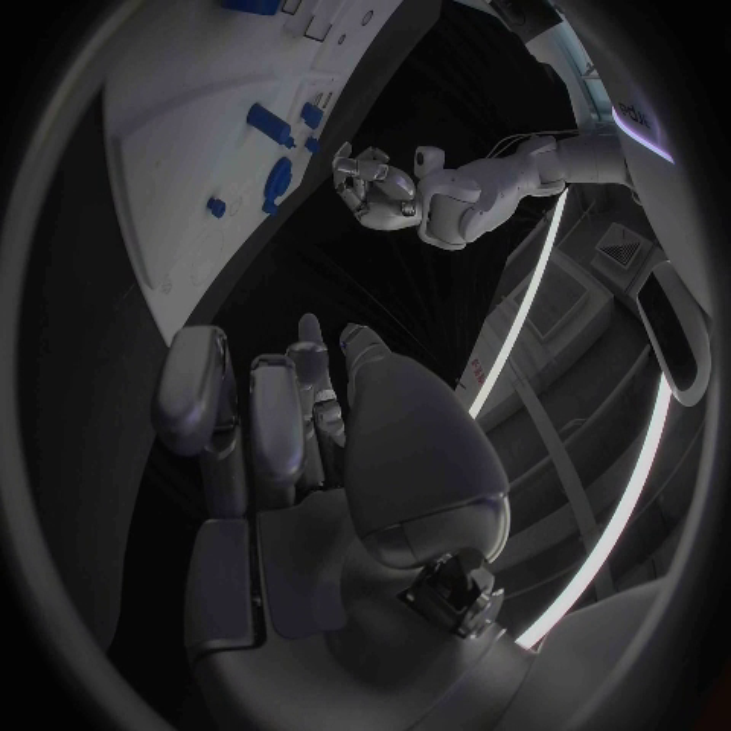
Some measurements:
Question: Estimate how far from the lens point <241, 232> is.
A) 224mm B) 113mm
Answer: A)

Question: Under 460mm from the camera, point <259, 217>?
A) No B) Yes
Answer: B)

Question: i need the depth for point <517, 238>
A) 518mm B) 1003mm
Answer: B)

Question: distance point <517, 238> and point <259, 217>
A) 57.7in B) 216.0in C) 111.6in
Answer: A)

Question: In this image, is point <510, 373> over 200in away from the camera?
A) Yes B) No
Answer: B)

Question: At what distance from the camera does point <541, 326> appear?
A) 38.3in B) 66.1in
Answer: B)

